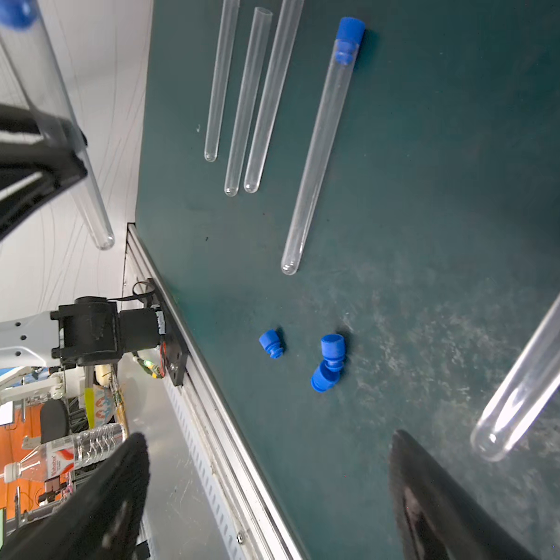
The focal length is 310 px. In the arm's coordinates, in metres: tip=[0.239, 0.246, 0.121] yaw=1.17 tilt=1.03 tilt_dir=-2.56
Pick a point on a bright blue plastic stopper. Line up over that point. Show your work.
Bright blue plastic stopper: at (350, 31)
Spot straight below the gripper: (446, 384)
Gap right in the image ≈ -0.048 m
Gap up in the image ≈ 0.196 m
Image right, in the arm's axes = (cos(yaw), sin(yaw)) = (cos(1.17), sin(1.17)) = (0.390, 0.921)
Image up, in the arm's axes = (-sin(yaw), cos(yaw)) = (-0.921, 0.390)
Move = gap right * image right + gap up * image up = -0.048 * (0.390, 0.921) + 0.196 * (-0.921, 0.390) = (-0.199, 0.032) m
Target = tip + move = (0.239, 0.246) + (-0.199, 0.032) = (0.040, 0.278) m
Distance to move = sqrt((-0.199)^2 + 0.032^2) = 0.202 m
Lined up already (within 0.02 m)? 0.202 >= 0.02, so no
